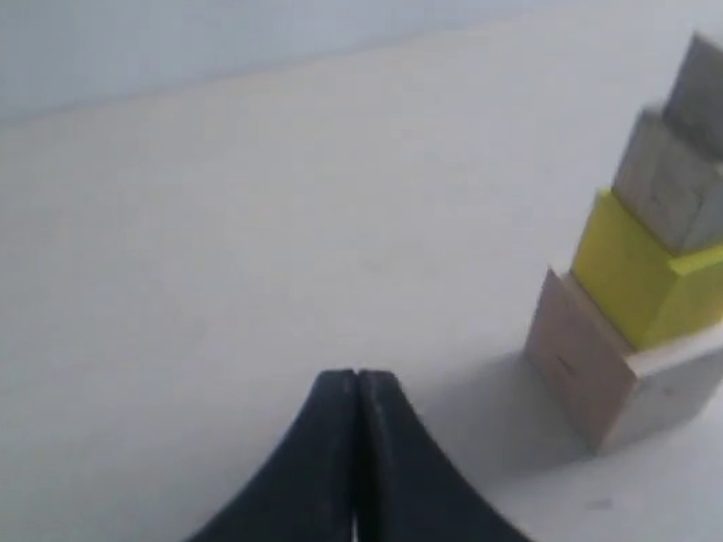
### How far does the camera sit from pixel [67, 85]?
around 591 mm

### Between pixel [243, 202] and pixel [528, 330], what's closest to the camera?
pixel [528, 330]

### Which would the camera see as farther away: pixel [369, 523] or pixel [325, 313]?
pixel [325, 313]

